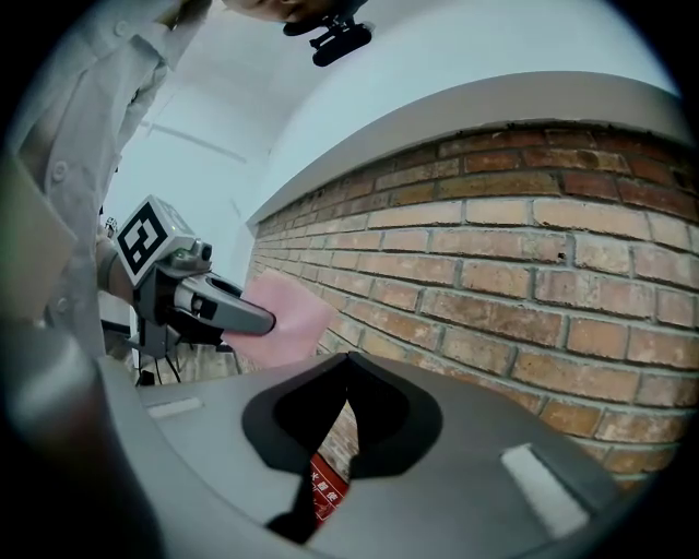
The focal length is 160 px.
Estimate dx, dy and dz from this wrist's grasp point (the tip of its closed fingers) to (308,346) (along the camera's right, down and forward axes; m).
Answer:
(-0.041, 0.028, 0.072)

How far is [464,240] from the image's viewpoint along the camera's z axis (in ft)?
0.841

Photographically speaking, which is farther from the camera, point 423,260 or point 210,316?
point 423,260

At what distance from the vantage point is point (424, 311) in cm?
28.7

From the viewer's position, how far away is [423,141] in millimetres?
308

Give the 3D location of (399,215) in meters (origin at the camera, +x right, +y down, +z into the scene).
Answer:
(0.115, -0.144, 0.368)

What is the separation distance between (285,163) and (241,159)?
51.03 inches

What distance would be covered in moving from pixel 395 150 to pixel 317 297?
0.422 meters

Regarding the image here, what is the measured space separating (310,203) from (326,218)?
208 millimetres

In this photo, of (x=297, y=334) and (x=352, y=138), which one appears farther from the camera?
(x=352, y=138)

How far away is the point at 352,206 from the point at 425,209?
0.250 metres

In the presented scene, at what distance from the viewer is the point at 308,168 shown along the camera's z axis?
1.639 ft

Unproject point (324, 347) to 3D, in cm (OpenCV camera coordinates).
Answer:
(-7.6, 21.1, 46.3)

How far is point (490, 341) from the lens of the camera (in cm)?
19.8

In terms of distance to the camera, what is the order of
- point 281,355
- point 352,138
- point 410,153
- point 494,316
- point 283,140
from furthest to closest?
1. point 283,140
2. point 410,153
3. point 352,138
4. point 494,316
5. point 281,355

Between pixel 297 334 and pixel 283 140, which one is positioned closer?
pixel 297 334

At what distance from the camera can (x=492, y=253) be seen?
0.220 m

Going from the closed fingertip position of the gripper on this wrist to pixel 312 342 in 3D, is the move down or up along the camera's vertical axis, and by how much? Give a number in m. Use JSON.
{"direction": "down", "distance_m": 0.023}

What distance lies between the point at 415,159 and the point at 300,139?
660mm

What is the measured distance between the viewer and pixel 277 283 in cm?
18.0

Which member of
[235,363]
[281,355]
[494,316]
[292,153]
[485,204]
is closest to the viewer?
[281,355]

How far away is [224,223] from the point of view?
1.413 meters

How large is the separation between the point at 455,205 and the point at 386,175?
0.768 feet

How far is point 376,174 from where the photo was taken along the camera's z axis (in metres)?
0.451

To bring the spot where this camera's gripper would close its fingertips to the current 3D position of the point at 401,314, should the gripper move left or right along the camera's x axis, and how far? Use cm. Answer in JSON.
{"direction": "right", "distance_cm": 10.9}

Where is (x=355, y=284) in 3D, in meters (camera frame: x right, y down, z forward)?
(0.013, 0.020, 0.428)

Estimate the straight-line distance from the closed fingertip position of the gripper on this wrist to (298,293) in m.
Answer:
0.099
